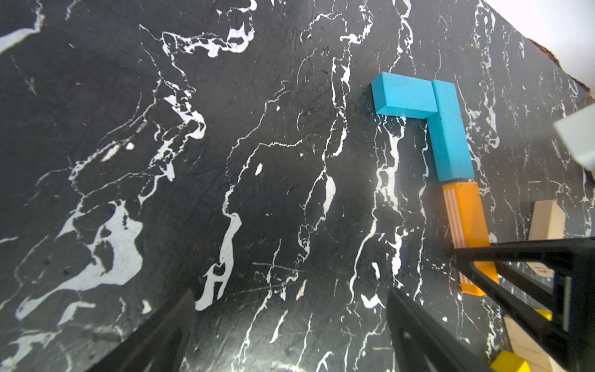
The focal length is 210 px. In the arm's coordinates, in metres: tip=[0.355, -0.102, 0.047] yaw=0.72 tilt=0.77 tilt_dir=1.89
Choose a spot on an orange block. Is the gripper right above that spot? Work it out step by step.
Orange block: pixel (461, 192)
Where the gripper would land: (269, 281)
Error right in the picture ≈ 0.164 m
Error up in the picture ≈ 0.058 m
Picture right, in the arm's axes = (cos(yaw), sin(yaw)) = (cos(0.72), sin(0.72)) = (0.752, 0.659)
Picture up, in the arm's axes = (-sin(yaw), cos(yaw)) = (-0.659, 0.752)
Move = error right × picture right + error up × picture up = 0.164 × (0.752, 0.659) + 0.058 × (-0.659, 0.752) = (0.085, 0.152) m
New position = tip + move = (0.355, -0.102) + (0.085, 0.152) = (0.440, 0.050) m
Length of the move = √(0.085² + 0.152²) = 0.174 m
Lined up (within 0.02 m)? 0.174 ≥ 0.02, so no
